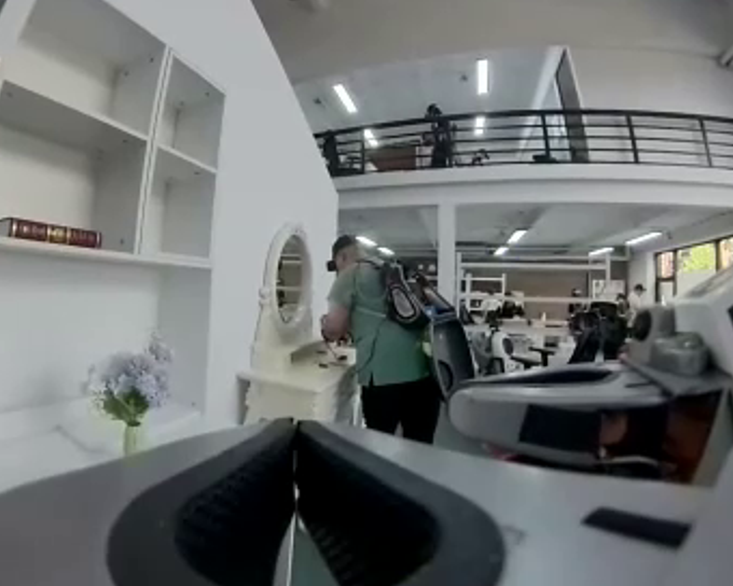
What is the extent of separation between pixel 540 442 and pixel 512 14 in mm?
6259

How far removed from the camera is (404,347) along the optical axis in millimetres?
1566

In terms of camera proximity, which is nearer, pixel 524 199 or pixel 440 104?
pixel 524 199

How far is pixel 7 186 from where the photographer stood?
0.47 meters

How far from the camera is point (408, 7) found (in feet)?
13.87

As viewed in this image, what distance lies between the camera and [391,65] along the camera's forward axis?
14.891ft

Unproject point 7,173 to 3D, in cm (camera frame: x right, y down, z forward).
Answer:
(-87.0, -28.6, 46.6)

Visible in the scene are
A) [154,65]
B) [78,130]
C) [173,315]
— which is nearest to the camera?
[78,130]

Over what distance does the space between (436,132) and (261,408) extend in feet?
15.09

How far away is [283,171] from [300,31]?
181.05 inches

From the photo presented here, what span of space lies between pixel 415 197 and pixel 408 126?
1266 mm

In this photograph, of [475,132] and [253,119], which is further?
[475,132]

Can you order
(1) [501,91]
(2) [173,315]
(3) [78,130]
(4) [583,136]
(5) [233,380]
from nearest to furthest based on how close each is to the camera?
(3) [78,130], (2) [173,315], (5) [233,380], (4) [583,136], (1) [501,91]

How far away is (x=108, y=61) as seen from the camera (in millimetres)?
655

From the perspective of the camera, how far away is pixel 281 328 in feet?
6.14

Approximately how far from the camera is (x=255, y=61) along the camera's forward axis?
1.51 meters

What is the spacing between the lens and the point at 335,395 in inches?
65.22

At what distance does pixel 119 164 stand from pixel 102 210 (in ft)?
0.47

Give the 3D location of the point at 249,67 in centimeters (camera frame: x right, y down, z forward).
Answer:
(-59.8, -124.4, 145.8)

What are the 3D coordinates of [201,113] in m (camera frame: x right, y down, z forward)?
(-0.578, -0.660, 0.971)

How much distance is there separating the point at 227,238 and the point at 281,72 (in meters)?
1.28

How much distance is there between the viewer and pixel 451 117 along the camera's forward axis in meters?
4.61

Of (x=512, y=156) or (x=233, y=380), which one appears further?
(x=512, y=156)
